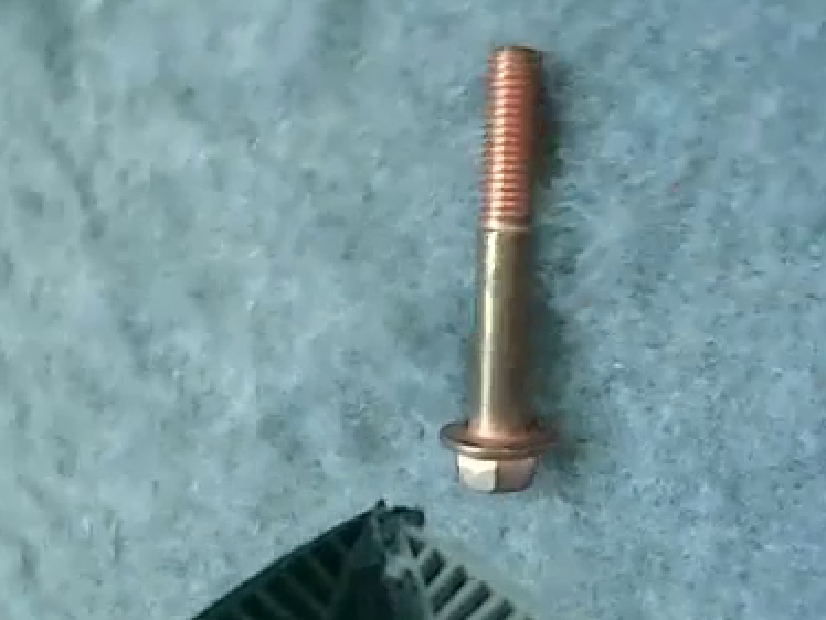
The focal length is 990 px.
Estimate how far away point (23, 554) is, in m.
0.229
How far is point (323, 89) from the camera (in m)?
0.177
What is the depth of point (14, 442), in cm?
21.9
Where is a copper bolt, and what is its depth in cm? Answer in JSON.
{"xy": [495, 281], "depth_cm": 17.0}
